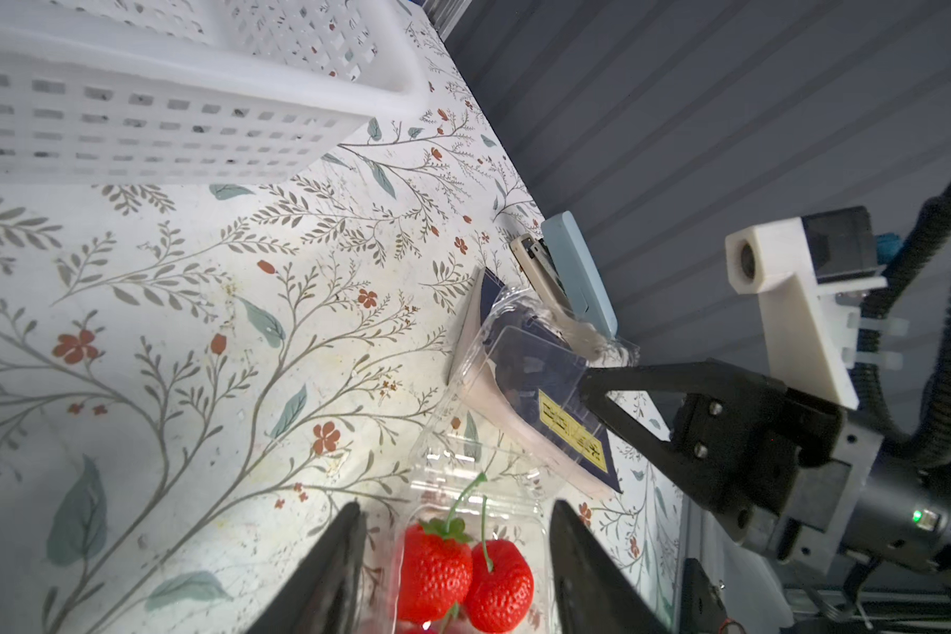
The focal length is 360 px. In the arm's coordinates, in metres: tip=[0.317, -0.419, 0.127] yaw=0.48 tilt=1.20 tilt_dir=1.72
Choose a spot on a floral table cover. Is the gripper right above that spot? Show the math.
Floral table cover: pixel (205, 342)
Going straight down, the gripper lands at: (303, 547)
Offset right in the picture ~ -0.068 m
Offset up in the picture ~ 0.076 m
Picture right, in the arm's axes = (cos(yaw), sin(yaw)) = (cos(0.48), sin(0.48)) = (0.887, 0.462)
Picture up, in the arm's axes = (-sin(yaw), cos(yaw)) = (-0.462, 0.887)
Move = offset right * picture right + offset up * picture up = -0.068 * (0.887, 0.462) + 0.076 * (-0.462, 0.887) = (-0.095, 0.036) m
Goal = tip + move = (0.317, -0.419) + (-0.095, 0.036) = (0.222, -0.383) m
Distance to move = sqrt((-0.095)**2 + 0.036**2) = 0.102 m
Lined up (within 0.02 m)? 0.102 >= 0.02, so no
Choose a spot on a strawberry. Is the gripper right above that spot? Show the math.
Strawberry: pixel (438, 556)
Going straight down, the gripper lands at: (303, 547)
Offset right in the picture ~ 0.059 m
Offset up in the picture ~ -0.002 m
Picture right, in the arm's axes = (cos(yaw), sin(yaw)) = (cos(0.48), sin(0.48)) = (0.887, 0.462)
Picture up, in the arm's axes = (-sin(yaw), cos(yaw)) = (-0.462, 0.887)
Move = offset right * picture right + offset up * picture up = 0.059 * (0.887, 0.462) + (-0.002) * (-0.462, 0.887) = (0.053, 0.025) m
Goal = tip + move = (0.317, -0.419) + (0.053, 0.025) = (0.370, -0.394) m
Distance to move = sqrt(0.053**2 + 0.025**2) = 0.059 m
Lined up (within 0.02 m)? 0.059 >= 0.02, so no
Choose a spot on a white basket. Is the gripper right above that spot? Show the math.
White basket: pixel (96, 91)
Going straight down, the gripper lands at: (303, 547)
Offset right in the picture ~ -0.121 m
Offset up in the picture ~ 0.107 m
Picture right, in the arm's axes = (cos(yaw), sin(yaw)) = (cos(0.48), sin(0.48)) = (0.887, 0.462)
Picture up, in the arm's axes = (-sin(yaw), cos(yaw)) = (-0.462, 0.887)
Move = offset right * picture right + offset up * picture up = -0.121 * (0.887, 0.462) + 0.107 * (-0.462, 0.887) = (-0.157, 0.039) m
Goal = tip + move = (0.317, -0.419) + (-0.157, 0.039) = (0.160, -0.380) m
Distance to move = sqrt((-0.157)**2 + 0.039**2) = 0.162 m
Lined up (within 0.02 m)? 0.162 >= 0.02, so no
